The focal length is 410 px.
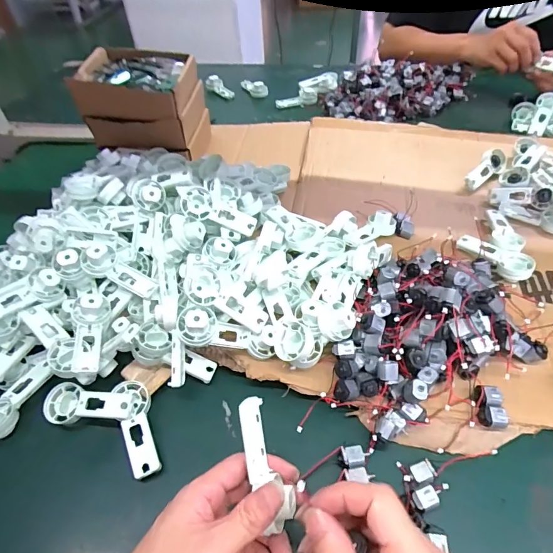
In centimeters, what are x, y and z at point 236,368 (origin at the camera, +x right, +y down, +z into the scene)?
(-4.3, 9.9, 43.5)

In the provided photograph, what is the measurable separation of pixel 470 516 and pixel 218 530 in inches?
8.77

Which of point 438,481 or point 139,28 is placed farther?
point 139,28

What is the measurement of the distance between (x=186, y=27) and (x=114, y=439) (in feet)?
5.472

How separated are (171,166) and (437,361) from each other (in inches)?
16.20

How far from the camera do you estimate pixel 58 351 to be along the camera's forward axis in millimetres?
420

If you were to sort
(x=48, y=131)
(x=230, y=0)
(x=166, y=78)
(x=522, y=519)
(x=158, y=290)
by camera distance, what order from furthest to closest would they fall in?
(x=230, y=0), (x=48, y=131), (x=166, y=78), (x=158, y=290), (x=522, y=519)

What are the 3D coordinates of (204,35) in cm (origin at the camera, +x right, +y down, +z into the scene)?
(-28.8, -96.3, 161.5)

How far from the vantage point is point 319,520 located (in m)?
0.232

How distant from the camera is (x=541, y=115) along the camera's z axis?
74.9 cm

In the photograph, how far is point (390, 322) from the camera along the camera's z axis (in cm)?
41.4

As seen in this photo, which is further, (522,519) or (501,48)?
(501,48)

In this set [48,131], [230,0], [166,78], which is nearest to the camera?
[166,78]

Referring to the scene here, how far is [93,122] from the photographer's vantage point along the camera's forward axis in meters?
0.671

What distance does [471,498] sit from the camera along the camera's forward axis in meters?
0.353

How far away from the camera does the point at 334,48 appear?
2302mm

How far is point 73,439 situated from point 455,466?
366 mm

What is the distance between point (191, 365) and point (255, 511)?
20.0 centimetres

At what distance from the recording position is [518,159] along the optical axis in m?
0.637

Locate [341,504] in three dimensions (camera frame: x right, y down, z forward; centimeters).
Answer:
(3.8, 13.2, 23.6)

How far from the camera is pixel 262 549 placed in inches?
11.41

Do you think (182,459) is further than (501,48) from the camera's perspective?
No

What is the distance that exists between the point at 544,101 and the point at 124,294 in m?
0.808
